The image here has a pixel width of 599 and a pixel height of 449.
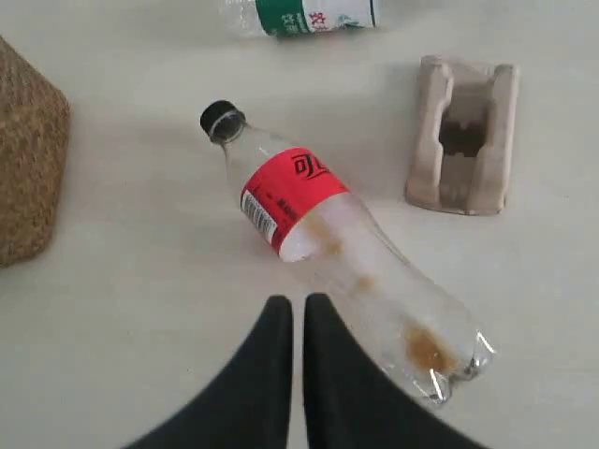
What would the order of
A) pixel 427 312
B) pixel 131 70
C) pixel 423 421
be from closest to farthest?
pixel 423 421 → pixel 427 312 → pixel 131 70

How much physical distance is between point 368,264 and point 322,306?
171mm

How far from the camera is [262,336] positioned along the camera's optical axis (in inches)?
3.67

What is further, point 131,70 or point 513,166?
point 131,70

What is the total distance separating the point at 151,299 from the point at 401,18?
0.304m

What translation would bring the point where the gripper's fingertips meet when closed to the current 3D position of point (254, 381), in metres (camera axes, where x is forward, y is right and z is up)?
(-0.043, -0.007, 0.003)

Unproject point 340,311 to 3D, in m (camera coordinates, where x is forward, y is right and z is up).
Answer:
(0.300, 0.027, -0.069)

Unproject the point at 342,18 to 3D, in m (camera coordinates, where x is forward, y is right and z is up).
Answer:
(0.364, 0.035, 0.147)

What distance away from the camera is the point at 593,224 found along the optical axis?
291 mm

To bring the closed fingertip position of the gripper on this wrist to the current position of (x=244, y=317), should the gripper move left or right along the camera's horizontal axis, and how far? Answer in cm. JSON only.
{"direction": "left", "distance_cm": 3.7}

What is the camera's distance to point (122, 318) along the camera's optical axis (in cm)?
35.0

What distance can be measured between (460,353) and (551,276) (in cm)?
9.3

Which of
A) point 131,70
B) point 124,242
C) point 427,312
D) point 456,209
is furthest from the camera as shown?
point 131,70

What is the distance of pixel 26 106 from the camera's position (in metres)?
0.355

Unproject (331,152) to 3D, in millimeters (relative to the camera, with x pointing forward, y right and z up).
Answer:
(357, 26, 42)

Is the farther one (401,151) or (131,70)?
(131,70)

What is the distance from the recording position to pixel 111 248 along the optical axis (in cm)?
37.5

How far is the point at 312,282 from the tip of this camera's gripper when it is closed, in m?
0.204

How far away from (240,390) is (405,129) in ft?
0.989

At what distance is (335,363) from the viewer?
83 mm

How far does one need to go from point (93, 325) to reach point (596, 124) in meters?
0.388

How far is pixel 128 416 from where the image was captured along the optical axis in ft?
1.054

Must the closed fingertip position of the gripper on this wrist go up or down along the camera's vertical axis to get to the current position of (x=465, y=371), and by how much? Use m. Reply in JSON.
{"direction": "down", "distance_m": 0.054}

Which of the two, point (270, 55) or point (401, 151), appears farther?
point (270, 55)

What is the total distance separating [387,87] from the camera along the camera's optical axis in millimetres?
367

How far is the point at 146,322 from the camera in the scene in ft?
1.127

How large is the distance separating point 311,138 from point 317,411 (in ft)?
0.998
